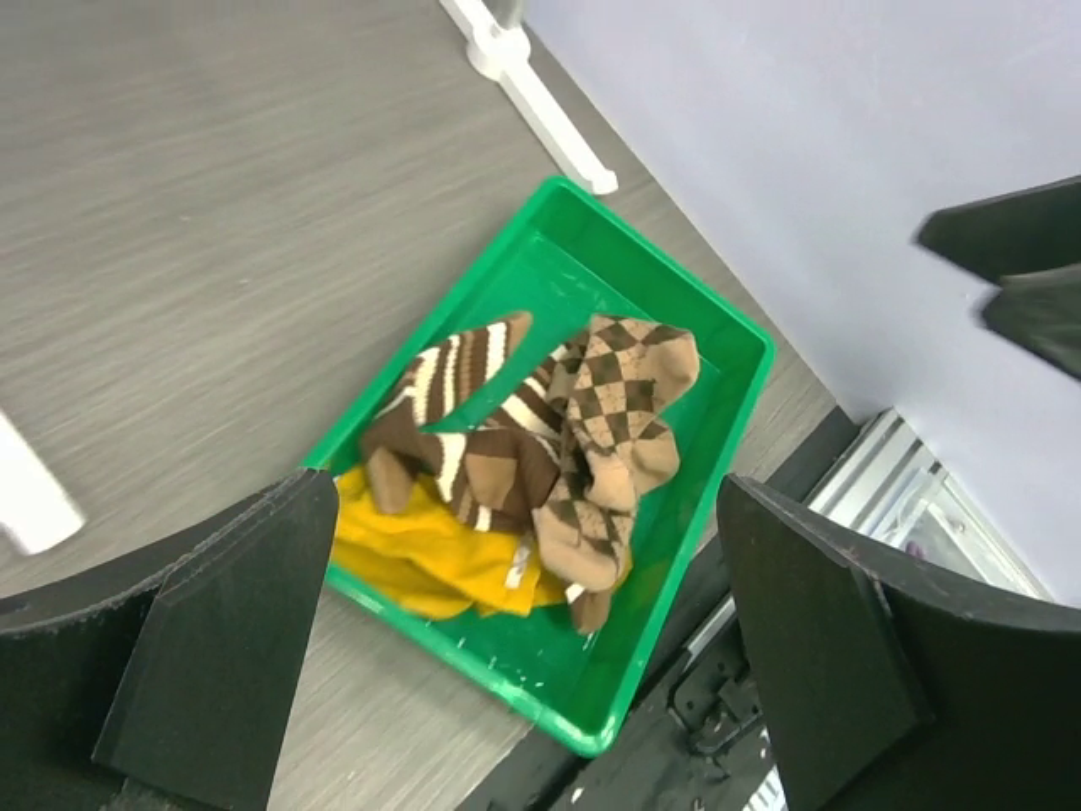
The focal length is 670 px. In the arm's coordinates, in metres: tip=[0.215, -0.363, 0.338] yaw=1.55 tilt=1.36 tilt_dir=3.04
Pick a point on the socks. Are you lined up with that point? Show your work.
Socks: pixel (541, 440)
Going straight down, the gripper lands at: (346, 652)
Gap right in the picture ≈ 0.114 m
Gap up in the picture ≈ 0.144 m
Picture right, in the arm's axes = (cos(yaw), sin(yaw)) = (cos(1.55), sin(1.55)) = (0.021, 1.000)
Picture up, in the arm's axes = (-sin(yaw), cos(yaw)) = (-1.000, 0.021)
Move = gap right × picture right + gap up × picture up = 0.114 × (0.021, 1.000) + 0.144 × (-1.000, 0.021) = (-0.142, 0.117) m
Goal = tip + move = (0.215, -0.363) + (-0.142, 0.117) = (0.073, -0.246) m
Length of the move = √((-0.142)² + 0.117²) = 0.184 m
Lined up (within 0.02 m)? 0.184 ≥ 0.02, so no
